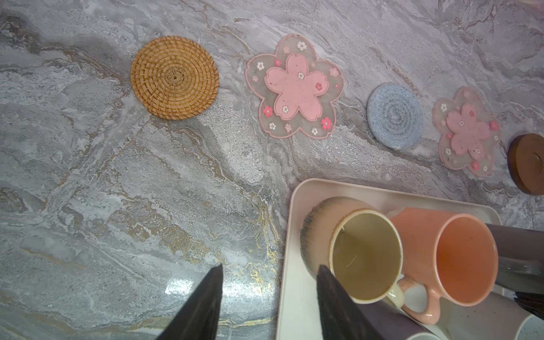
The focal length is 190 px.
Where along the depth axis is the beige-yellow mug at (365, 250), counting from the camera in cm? 23 centimetres
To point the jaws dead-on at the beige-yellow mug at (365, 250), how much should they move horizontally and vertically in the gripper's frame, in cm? 12 centimetres right and 10 centimetres down
